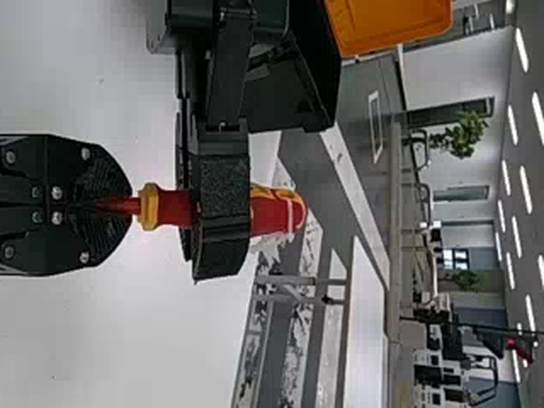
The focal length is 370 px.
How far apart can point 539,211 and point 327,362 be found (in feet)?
21.613

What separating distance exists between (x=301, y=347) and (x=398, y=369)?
14.587 ft

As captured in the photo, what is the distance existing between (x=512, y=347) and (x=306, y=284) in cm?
596.5

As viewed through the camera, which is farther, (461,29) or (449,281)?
(449,281)

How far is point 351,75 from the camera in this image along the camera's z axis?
522.1cm

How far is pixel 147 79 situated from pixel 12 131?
0.179 metres

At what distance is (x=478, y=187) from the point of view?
1158.2 cm

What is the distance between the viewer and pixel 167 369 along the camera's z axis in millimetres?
420

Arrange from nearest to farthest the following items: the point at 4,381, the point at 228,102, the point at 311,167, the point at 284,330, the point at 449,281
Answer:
the point at 228,102
the point at 4,381
the point at 284,330
the point at 311,167
the point at 449,281

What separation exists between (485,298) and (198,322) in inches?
558.16

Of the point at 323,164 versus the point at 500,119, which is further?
the point at 500,119

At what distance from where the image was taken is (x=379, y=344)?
1.578m

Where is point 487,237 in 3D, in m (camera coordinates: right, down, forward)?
(6.917, 1.071, 12.407)

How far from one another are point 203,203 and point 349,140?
4.798 metres

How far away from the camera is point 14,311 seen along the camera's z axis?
0.891 feet

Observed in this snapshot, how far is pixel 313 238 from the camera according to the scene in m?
3.210

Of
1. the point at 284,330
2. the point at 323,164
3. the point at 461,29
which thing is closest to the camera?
the point at 284,330

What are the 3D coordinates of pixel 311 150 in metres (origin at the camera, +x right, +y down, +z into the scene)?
(0.355, -0.489, 3.400)

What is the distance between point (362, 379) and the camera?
1.276 metres

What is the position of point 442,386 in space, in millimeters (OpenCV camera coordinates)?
(3752, 4043, 8409)

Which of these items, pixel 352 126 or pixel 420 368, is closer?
pixel 352 126

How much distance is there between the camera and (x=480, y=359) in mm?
10850

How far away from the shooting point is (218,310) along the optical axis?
0.522 meters
